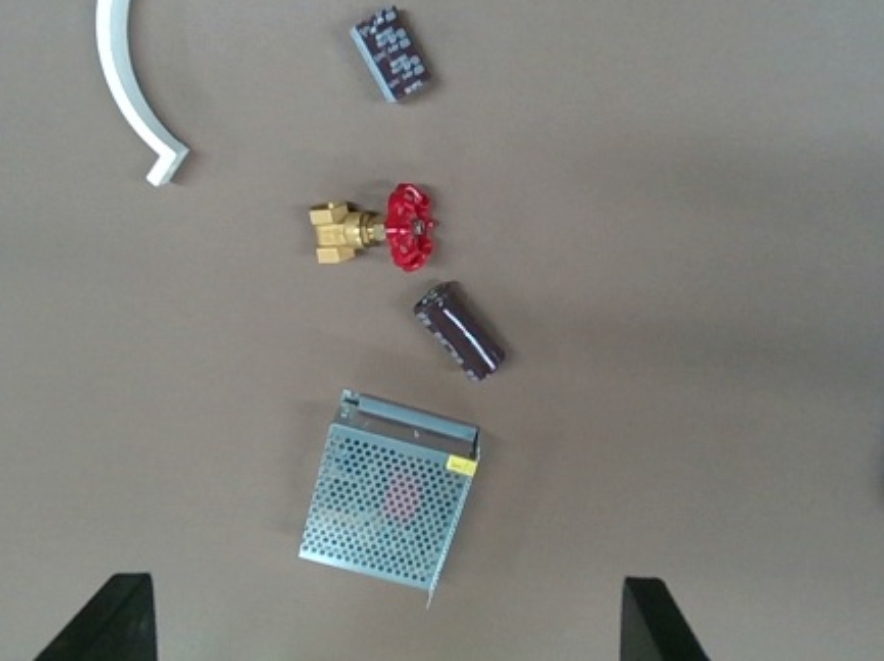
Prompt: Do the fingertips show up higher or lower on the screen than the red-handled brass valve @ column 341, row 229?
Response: lower

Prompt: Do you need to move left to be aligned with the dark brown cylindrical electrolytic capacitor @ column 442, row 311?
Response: nope

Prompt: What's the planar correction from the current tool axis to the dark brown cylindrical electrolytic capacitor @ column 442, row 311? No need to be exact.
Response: right 1 cm and up 4 cm

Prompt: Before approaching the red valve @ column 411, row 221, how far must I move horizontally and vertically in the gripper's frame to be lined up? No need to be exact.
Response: left 1 cm and up 9 cm

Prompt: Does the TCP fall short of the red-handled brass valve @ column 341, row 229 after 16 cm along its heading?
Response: yep

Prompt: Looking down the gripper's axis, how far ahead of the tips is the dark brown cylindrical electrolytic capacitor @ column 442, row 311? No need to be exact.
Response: 33 cm

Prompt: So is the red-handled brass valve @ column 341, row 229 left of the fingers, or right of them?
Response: left

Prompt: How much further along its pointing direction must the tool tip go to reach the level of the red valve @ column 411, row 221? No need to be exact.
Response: 31 cm

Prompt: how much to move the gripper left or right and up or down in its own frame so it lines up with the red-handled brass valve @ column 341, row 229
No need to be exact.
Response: left 5 cm and up 9 cm

